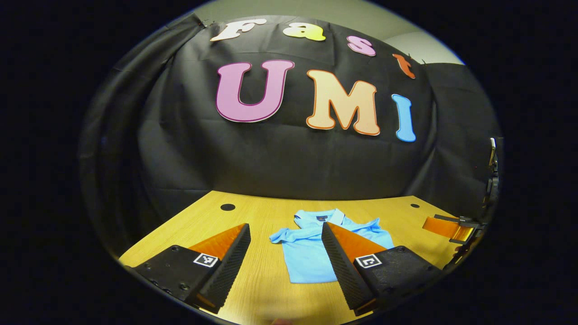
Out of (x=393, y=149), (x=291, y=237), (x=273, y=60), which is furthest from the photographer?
(x=393, y=149)

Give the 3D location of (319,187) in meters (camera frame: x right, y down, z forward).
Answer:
(0.127, 0.101, 0.581)

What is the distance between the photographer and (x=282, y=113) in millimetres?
501

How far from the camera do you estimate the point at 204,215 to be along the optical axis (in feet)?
1.246

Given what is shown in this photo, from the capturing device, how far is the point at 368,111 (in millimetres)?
498

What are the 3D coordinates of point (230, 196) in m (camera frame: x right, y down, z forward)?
(-0.241, 0.144, 0.552)

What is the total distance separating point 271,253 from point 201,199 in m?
0.375

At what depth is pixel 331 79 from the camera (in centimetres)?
47.8

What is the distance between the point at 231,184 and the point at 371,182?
0.617 m

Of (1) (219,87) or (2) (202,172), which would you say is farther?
(2) (202,172)

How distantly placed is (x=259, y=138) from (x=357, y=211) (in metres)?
0.493

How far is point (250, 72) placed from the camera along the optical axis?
45.9 cm

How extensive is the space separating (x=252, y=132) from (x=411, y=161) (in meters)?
0.764

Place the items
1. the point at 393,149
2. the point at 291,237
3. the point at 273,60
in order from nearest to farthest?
the point at 291,237 < the point at 273,60 < the point at 393,149

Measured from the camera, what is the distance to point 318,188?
0.581 meters

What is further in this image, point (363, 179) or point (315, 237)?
point (363, 179)

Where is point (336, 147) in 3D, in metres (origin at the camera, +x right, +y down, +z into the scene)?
(0.186, -0.080, 0.536)

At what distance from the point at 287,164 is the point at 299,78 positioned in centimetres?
39.7

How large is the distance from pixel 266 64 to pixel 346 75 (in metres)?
0.345

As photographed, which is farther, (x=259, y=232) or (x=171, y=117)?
(x=171, y=117)

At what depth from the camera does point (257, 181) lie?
0.568m

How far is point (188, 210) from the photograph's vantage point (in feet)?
1.245

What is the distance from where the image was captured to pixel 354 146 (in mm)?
535
